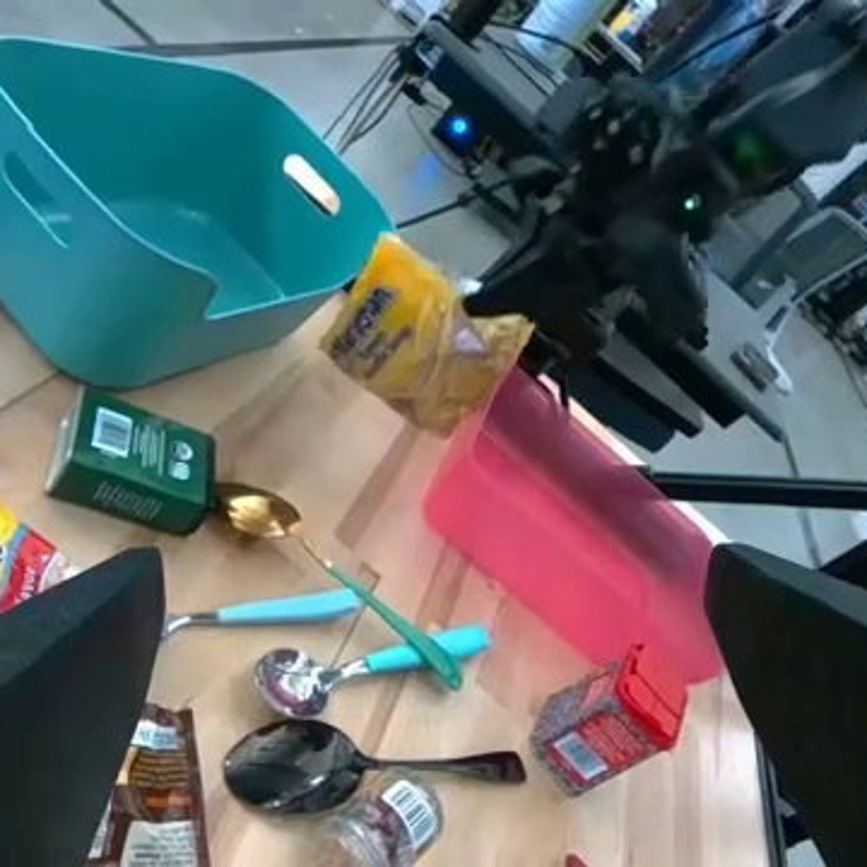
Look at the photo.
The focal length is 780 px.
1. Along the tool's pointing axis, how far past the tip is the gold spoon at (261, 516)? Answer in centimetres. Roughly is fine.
About 32 centimetres.
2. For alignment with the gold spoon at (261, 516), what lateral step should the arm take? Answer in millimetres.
Left: 74 millimetres.
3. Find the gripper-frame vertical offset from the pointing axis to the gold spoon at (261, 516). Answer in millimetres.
Down: 142 millimetres.
